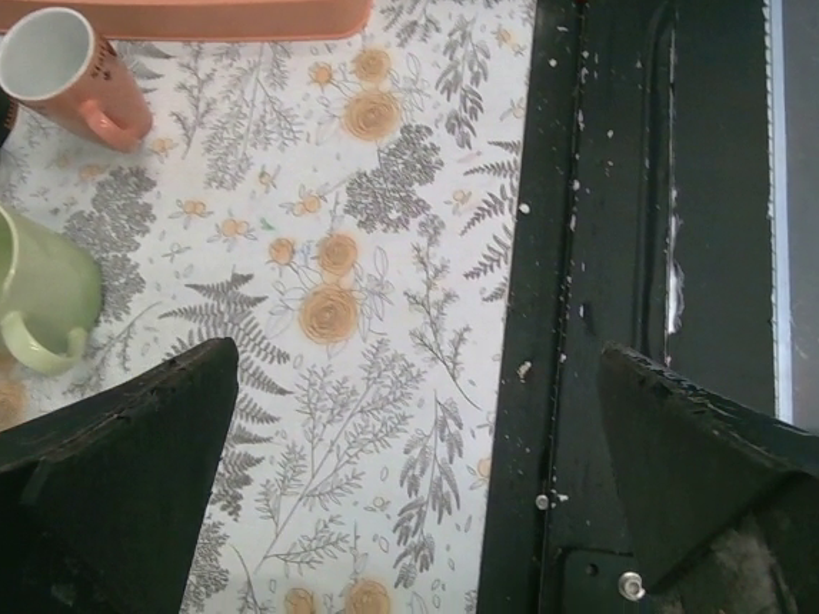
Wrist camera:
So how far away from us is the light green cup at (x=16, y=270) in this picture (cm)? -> around 34.6 centimetres
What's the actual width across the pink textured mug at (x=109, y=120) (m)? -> around 0.062 metres
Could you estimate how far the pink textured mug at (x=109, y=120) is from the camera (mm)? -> around 396 millimetres
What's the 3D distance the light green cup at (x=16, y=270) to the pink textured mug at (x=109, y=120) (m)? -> around 0.114 metres
